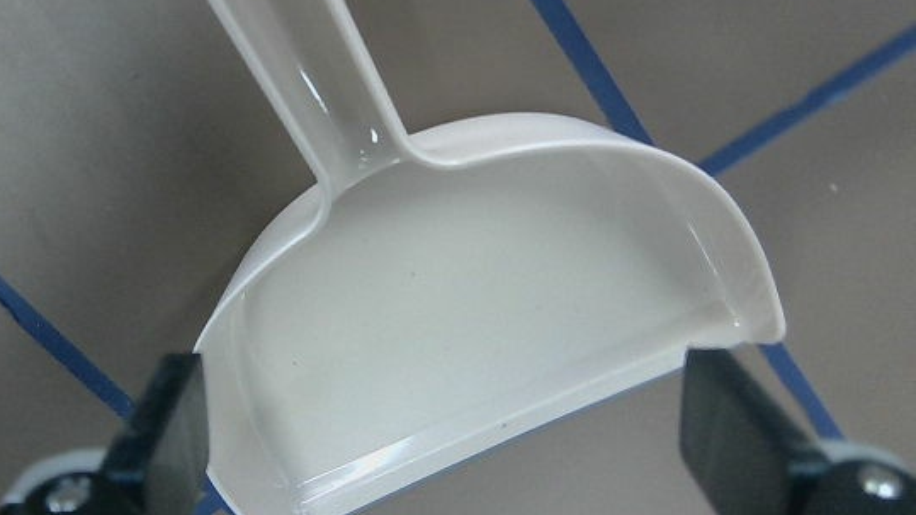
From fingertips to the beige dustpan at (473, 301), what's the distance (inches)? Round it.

7 inches

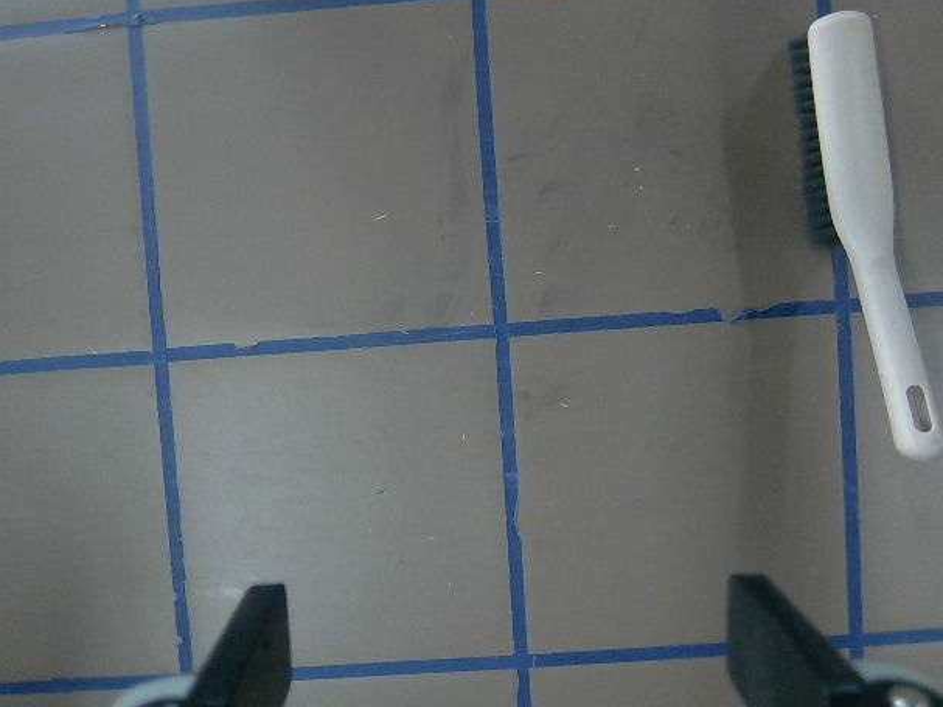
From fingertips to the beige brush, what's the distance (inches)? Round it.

16 inches

